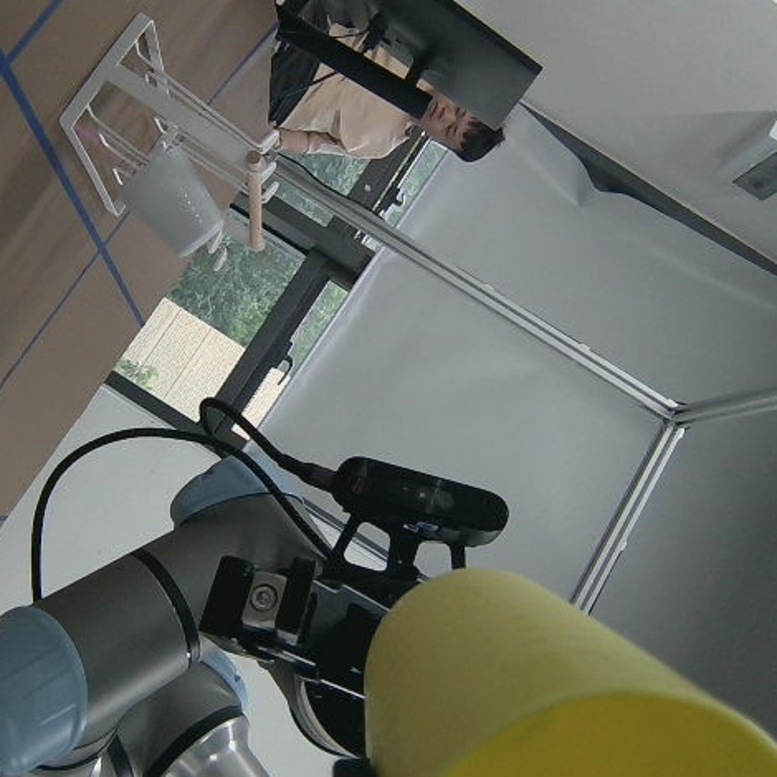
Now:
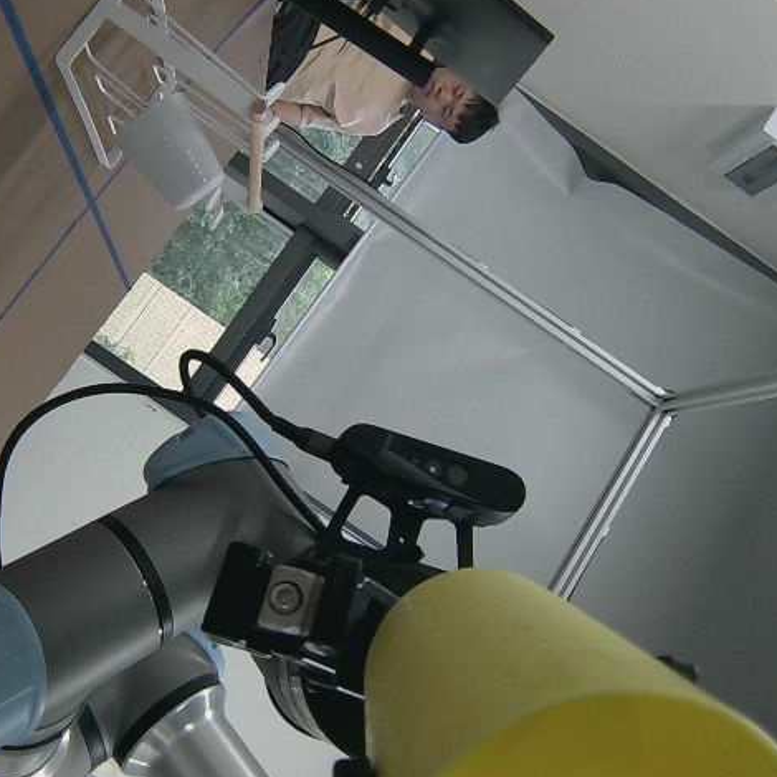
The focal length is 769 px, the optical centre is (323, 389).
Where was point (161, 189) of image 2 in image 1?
[164, 237]
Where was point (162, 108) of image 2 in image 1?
[163, 161]
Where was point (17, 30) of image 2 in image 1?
[22, 98]
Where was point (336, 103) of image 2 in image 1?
[341, 129]
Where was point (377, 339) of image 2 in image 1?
[392, 359]
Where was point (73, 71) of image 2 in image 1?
[77, 131]
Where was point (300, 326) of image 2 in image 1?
[314, 349]
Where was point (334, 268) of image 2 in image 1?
[347, 290]
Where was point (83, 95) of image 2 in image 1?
[87, 150]
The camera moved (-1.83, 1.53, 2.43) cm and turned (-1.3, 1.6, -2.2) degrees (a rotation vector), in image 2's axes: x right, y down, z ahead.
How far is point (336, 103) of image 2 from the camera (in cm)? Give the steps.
Match in image 1: (341, 129)
Lens distortion: small
Without the rotation = (341, 129) rotated by (1.3, -1.6, 2.2) degrees = (330, 110)
Shift in y = 110 - 103 = 7 px, too small to triangulate
Estimated depth: about 245.5 cm
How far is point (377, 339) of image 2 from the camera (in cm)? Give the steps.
Match in image 1: (392, 359)
Lens distortion: small
Without the rotation = (392, 359) rotated by (1.3, -1.6, 2.2) degrees = (372, 344)
Shift in x = 372 - 377 = -5 px, too small to triangulate
Estimated depth: about 273.8 cm
